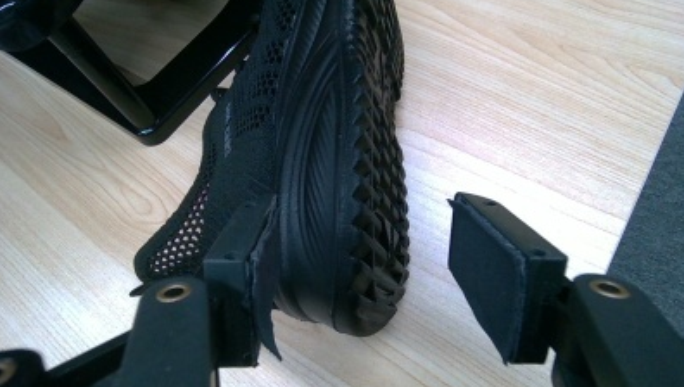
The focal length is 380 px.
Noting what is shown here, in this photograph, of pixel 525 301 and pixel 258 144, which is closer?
pixel 525 301

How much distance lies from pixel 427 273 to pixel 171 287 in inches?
5.85

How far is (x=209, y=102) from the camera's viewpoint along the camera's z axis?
266mm

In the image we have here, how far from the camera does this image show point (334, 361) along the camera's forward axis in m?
0.18

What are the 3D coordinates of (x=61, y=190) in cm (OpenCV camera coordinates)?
(-18.9, -0.2, 24.7)

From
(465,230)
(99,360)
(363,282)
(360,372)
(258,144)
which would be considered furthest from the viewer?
(360,372)

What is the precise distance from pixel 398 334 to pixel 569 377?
123mm

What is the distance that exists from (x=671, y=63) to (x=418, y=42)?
0.505ft

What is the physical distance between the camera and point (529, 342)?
7.5cm

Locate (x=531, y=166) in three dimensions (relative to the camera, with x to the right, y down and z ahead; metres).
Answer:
(0.107, -0.015, 0.214)

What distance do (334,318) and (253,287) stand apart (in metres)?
0.07

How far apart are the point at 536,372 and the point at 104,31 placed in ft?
1.29

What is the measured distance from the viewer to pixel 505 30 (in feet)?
0.86

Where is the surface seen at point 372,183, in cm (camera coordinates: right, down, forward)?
(1.1, -0.3, 13.5)

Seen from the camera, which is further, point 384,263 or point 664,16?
point 664,16

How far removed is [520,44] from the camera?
255 millimetres

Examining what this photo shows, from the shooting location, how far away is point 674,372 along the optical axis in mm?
50

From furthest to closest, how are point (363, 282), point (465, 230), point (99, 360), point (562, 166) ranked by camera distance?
point (562, 166), point (363, 282), point (465, 230), point (99, 360)

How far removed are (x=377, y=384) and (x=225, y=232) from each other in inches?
5.09

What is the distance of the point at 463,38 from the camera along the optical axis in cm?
26.4

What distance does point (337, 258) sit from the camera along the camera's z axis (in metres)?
0.12

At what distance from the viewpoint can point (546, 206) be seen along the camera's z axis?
20.2cm

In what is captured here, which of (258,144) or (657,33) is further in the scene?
(657,33)
